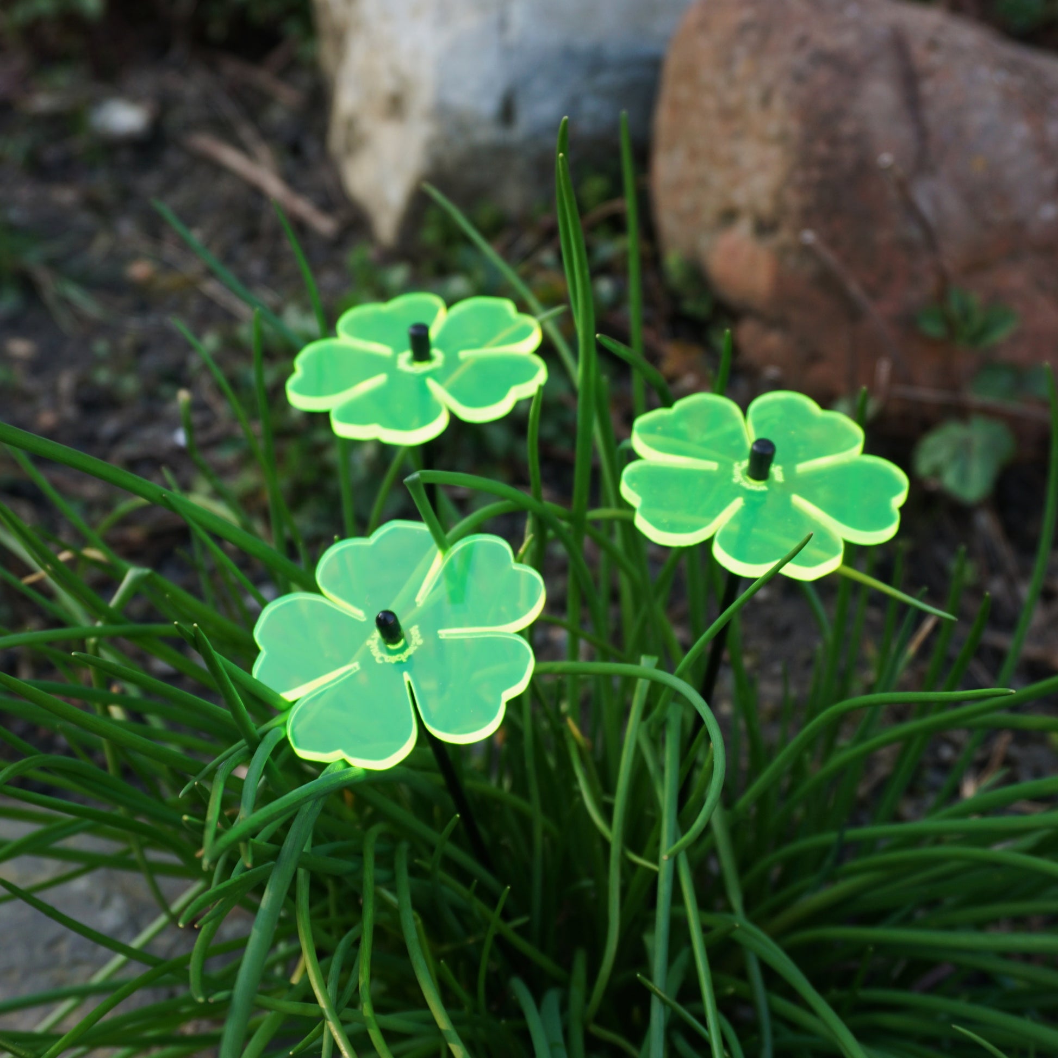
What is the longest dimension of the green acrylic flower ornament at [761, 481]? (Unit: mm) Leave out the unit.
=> 68
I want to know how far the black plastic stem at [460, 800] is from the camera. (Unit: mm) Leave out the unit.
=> 367
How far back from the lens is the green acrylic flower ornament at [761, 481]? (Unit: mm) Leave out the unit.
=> 367
